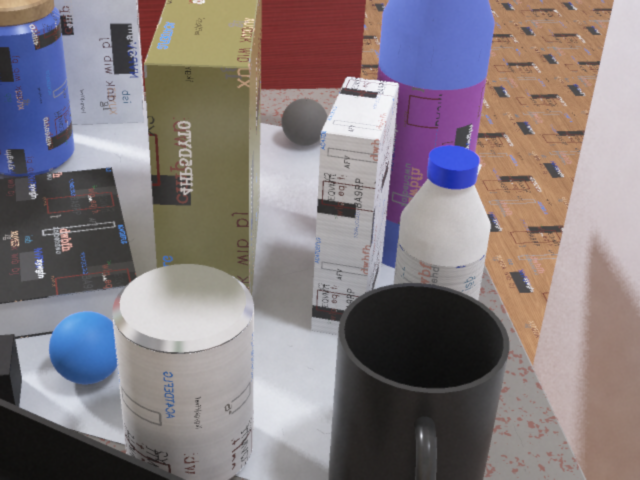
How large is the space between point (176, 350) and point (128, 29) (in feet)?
1.50

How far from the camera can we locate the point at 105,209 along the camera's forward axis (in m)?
0.72

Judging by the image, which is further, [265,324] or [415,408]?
[265,324]

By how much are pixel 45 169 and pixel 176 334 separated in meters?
0.38

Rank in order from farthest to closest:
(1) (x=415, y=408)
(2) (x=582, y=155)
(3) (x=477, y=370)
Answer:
(2) (x=582, y=155) > (3) (x=477, y=370) > (1) (x=415, y=408)

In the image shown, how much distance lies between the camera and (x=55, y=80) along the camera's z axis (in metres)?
0.78

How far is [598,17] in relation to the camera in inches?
147.54

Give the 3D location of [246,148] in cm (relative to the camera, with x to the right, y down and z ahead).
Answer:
(-4.4, -5.5, 57.3)

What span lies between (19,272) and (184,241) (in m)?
0.12

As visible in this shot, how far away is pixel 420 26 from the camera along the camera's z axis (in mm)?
621

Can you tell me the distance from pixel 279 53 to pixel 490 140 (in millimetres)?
1695

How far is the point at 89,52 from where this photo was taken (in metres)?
0.86

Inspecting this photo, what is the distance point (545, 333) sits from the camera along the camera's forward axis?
3.990 ft

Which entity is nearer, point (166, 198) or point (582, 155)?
point (166, 198)

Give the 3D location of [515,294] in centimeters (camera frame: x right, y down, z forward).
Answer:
(45.4, 12.6, 222.0)

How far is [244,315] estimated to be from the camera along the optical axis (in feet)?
1.63

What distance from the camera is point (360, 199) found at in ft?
1.95
